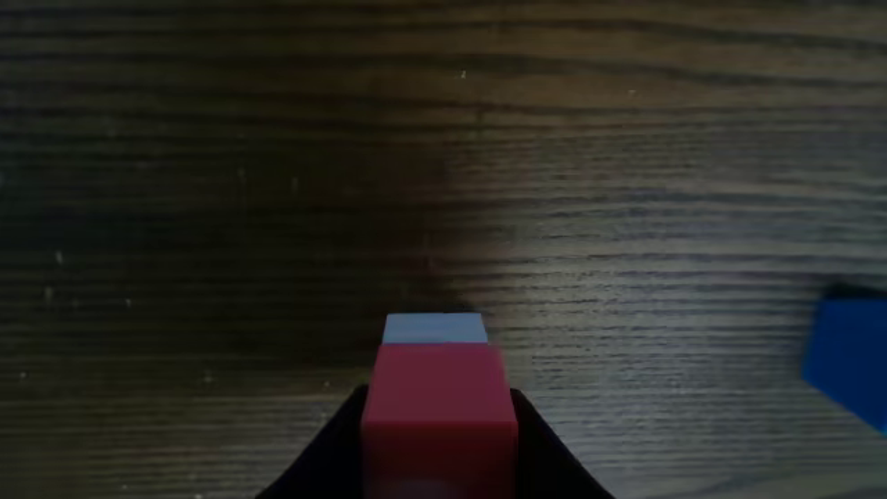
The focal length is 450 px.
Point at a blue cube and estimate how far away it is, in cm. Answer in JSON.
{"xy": [846, 365], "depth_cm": 11.8}
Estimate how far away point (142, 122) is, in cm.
10.9
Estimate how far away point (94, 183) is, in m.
0.112
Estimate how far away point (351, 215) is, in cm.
11.6
